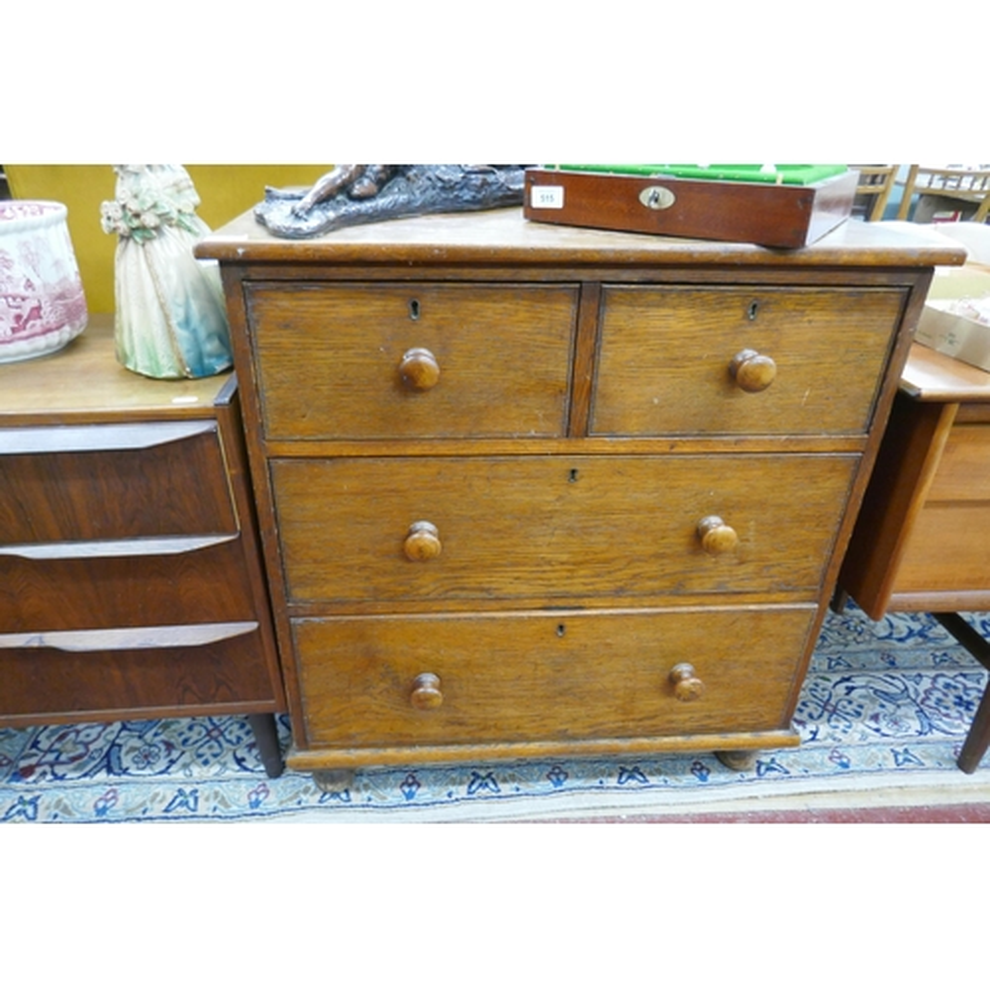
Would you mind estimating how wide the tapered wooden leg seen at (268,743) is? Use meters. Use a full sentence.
The span of the tapered wooden leg seen at (268,743) from edge to edge is 0.04 m.

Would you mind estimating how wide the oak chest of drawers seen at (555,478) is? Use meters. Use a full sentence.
The span of the oak chest of drawers seen at (555,478) from edge to edge is 0.87 m.

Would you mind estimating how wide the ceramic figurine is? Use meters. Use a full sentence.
The span of the ceramic figurine from edge to edge is 0.14 m.

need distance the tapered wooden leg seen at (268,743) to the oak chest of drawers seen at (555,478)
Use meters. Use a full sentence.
distance from the tapered wooden leg seen at (268,743) to the oak chest of drawers seen at (555,478) is roughly 0.72 m

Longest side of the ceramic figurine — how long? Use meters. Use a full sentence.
Judging from the image, the ceramic figurine is about 0.30 m long.

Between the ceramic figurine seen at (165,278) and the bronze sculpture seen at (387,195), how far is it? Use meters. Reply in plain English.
Straight-line distance, the bronze sculpture seen at (387,195) to the ceramic figurine seen at (165,278): 0.33 m.

